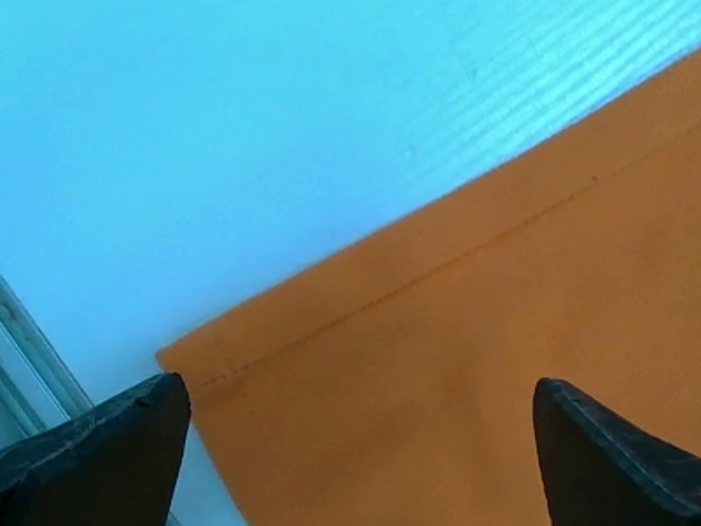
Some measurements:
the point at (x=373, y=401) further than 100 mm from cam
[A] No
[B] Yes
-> [B]
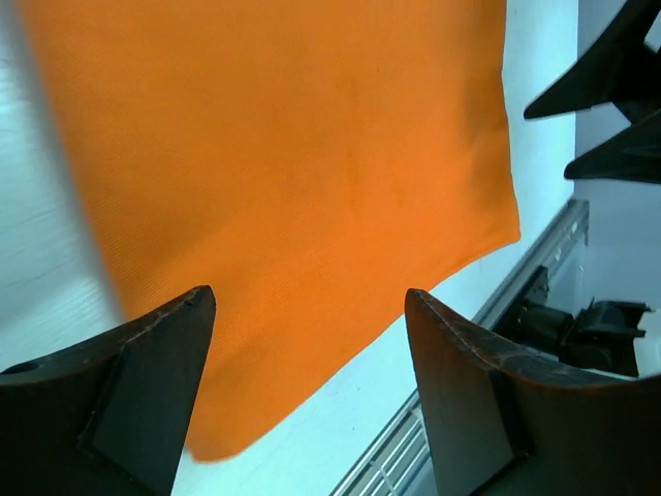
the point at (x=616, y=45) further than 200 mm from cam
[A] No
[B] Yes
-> [B]
